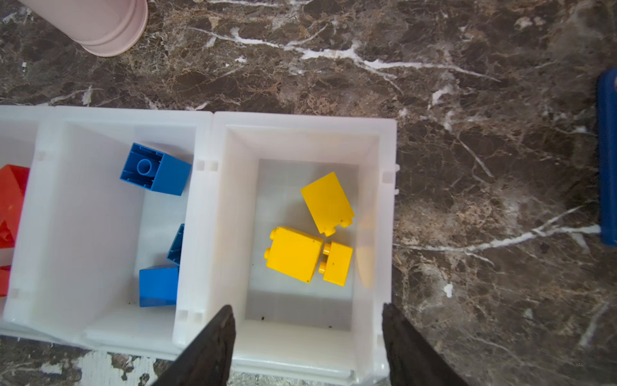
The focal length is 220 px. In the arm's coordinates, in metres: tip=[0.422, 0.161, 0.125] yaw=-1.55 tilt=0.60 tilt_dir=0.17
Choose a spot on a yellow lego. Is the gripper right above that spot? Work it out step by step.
Yellow lego: pixel (328, 205)
Going straight down, the gripper lands at: (314, 275)
Gap right in the image ≈ 0.012 m
Gap up in the image ≈ 0.051 m
Image right, in the arm's axes = (cos(yaw), sin(yaw)) = (cos(-1.55), sin(-1.55)) = (0.021, -1.000)
Image up, in the arm's axes = (-sin(yaw), cos(yaw)) = (1.000, 0.021)
Move = gap right × image right + gap up × image up = 0.012 × (0.021, -1.000) + 0.051 × (1.000, 0.021) = (0.051, -0.011) m
Target = tip + move = (0.422, 0.161) + (0.051, -0.011) = (0.473, 0.150) m
Length of the move = √(0.051² + (-0.011)²) = 0.052 m
Lined up (within 0.02 m)? 0.052 ≥ 0.02, so no
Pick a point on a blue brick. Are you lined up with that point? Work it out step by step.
Blue brick: pixel (174, 252)
Going straight down, the gripper lands at: (314, 275)
Gap right in the image ≈ -0.129 m
Gap up in the image ≈ 0.013 m
Image right, in the arm's axes = (cos(yaw), sin(yaw)) = (cos(-1.55), sin(-1.55)) = (0.021, -1.000)
Image up, in the arm's axes = (-sin(yaw), cos(yaw)) = (1.000, 0.021)
Move = gap right × image right + gap up × image up = -0.129 × (0.021, -1.000) + 0.013 × (1.000, 0.021) = (0.010, 0.129) m
Target = tip + move = (0.422, 0.161) + (0.010, 0.129) = (0.432, 0.290) m
Length of the move = √(0.010² + 0.129²) = 0.129 m
Lined up (within 0.02 m)? 0.129 ≥ 0.02, so no
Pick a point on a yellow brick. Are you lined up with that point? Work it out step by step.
Yellow brick: pixel (335, 268)
Going straight down, the gripper lands at: (314, 275)
Gap right in the image ≈ 0.017 m
Gap up in the image ≈ 0.001 m
Image right, in the arm's axes = (cos(yaw), sin(yaw)) = (cos(-1.55), sin(-1.55)) = (0.021, -1.000)
Image up, in the arm's axes = (-sin(yaw), cos(yaw)) = (1.000, 0.021)
Move = gap right × image right + gap up × image up = 0.017 × (0.021, -1.000) + 0.001 × (1.000, 0.021) = (0.001, -0.017) m
Target = tip + move = (0.422, 0.161) + (0.001, -0.017) = (0.423, 0.144) m
Length of the move = √(0.001² + (-0.017)²) = 0.017 m
Lined up (within 0.02 m)? 0.017 < 0.02, so yes
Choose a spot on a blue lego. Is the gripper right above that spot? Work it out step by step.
Blue lego: pixel (157, 278)
Going straight down, the gripper lands at: (314, 275)
Gap right in the image ≈ -0.146 m
Gap up in the image ≈ -0.009 m
Image right, in the arm's axes = (cos(yaw), sin(yaw)) = (cos(-1.55), sin(-1.55)) = (0.021, -1.000)
Image up, in the arm's axes = (-sin(yaw), cos(yaw)) = (1.000, 0.021)
Move = gap right × image right + gap up × image up = -0.146 × (0.021, -1.000) + (-0.009) × (1.000, 0.021) = (-0.012, 0.146) m
Target = tip + move = (0.422, 0.161) + (-0.012, 0.146) = (0.410, 0.307) m
Length of the move = √((-0.012)² + 0.146²) = 0.146 m
Lined up (within 0.02 m)? 0.146 ≥ 0.02, so no
